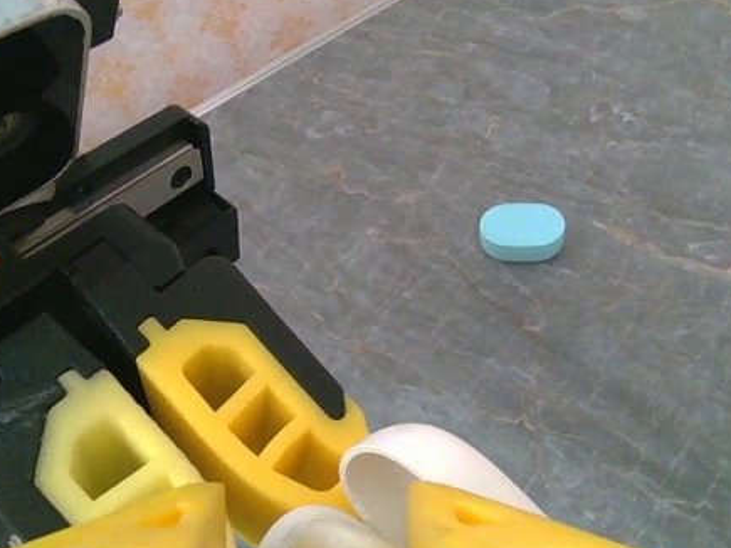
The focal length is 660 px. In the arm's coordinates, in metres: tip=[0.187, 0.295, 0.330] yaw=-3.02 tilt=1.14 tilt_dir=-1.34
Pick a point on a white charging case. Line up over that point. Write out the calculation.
White charging case: pixel (399, 456)
Spot straight below the gripper: (329, 526)
Gap right in the image ≈ 0.012 m
Gap up in the image ≈ 0.009 m
Image right, in the arm's axes = (cos(yaw), sin(yaw)) = (cos(-3.02), sin(-3.02)) = (-0.993, -0.121)
Image up, in the arm's axes = (-sin(yaw), cos(yaw)) = (0.121, -0.993)
Move = gap right * image right + gap up * image up = 0.012 * (-0.993, -0.121) + 0.009 * (0.121, -0.993) = (-0.011, -0.010) m
Target = tip + move = (0.187, 0.295) + (-0.011, -0.010) = (0.176, 0.285) m
Length of the move = sqrt((-0.011)^2 + (-0.010)^2) = 0.015 m
Lined up before the move (within 0.02 m)? 0.015 < 0.02, so yes
